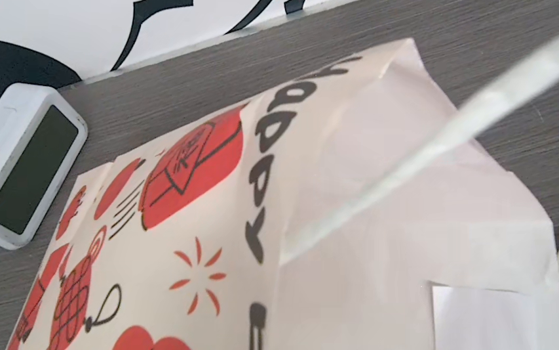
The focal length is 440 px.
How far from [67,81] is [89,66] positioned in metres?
0.037

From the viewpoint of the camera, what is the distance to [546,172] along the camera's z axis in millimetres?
356

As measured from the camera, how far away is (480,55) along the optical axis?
16.35 inches

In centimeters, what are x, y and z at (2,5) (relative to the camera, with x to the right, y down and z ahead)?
(-28.6, -16.4, 42.8)

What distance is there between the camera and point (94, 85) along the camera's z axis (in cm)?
48.0

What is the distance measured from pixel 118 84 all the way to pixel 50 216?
0.152m

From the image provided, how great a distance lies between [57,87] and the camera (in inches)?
20.71

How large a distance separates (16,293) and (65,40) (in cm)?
25.8

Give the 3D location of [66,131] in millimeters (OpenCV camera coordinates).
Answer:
(-210, -41, 418)

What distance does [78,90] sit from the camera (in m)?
0.481

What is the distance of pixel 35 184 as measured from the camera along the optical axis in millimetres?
395

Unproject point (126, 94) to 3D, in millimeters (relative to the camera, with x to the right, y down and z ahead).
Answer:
(-168, -83, 467)

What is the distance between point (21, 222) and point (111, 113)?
137mm

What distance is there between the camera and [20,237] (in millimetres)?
391

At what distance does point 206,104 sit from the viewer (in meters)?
0.446

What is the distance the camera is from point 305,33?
1.524 feet
